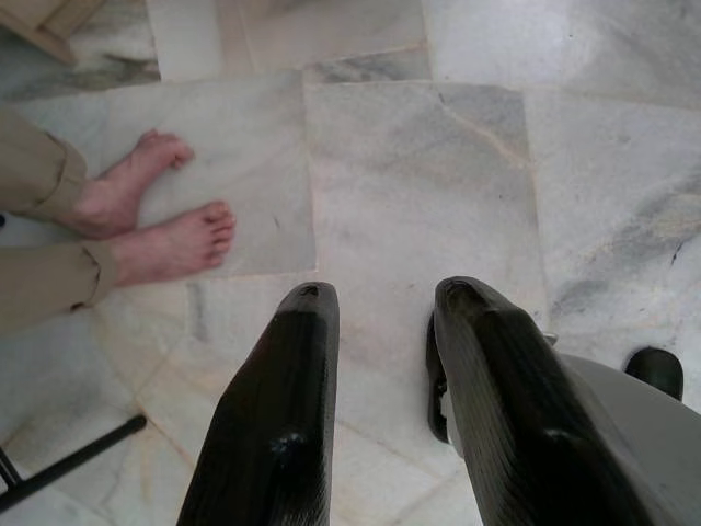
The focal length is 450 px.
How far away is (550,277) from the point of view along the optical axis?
0.63 metres

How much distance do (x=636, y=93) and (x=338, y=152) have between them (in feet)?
1.45

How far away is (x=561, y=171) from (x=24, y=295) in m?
0.70

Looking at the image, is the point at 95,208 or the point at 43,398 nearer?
the point at 95,208

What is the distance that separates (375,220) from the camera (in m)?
0.66

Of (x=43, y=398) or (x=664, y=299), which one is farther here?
(x=43, y=398)

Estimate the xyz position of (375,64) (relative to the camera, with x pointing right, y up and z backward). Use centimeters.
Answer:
(3.3, 30.2, -68.8)

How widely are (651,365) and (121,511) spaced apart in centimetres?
82.1

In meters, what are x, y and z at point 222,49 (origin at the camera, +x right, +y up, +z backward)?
(-0.213, 0.339, -0.718)

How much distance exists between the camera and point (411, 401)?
63.9cm

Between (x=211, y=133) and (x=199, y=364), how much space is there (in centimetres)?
36.7

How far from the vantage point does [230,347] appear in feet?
2.25

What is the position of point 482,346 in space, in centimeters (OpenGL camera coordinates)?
(2.0, -1.4, -7.0)

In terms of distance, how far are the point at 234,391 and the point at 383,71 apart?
696 millimetres

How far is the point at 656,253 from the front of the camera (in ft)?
2.02

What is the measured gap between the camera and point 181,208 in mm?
705

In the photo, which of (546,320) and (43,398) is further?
(43,398)

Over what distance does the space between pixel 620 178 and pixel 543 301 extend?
0.21 m

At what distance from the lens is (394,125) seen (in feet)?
2.21

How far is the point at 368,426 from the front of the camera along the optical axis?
2.110ft

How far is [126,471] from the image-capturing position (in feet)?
2.31
